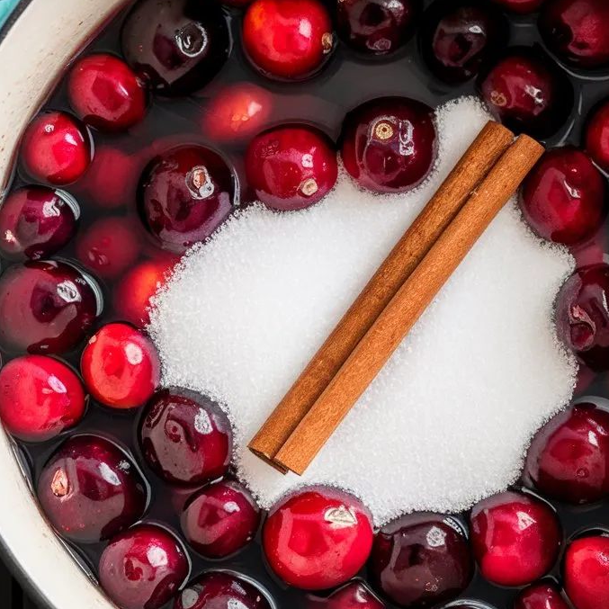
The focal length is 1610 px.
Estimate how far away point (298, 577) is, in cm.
30.5
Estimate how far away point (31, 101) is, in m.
0.306
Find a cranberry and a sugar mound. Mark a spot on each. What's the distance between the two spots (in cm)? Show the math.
Cranberry: at (317, 537), depth ≈ 30.2 cm
Sugar mound: at (433, 373), depth ≈ 31.4 cm
Gap in the image plane ≈ 3.7 cm
Depth gap = 31.4 - 30.2 = 1.2 cm
Straight-line distance = √(gap in the image plane² + depth gap²) = √(3.7² + 1.2²) = 3.9 cm
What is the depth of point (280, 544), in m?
0.305
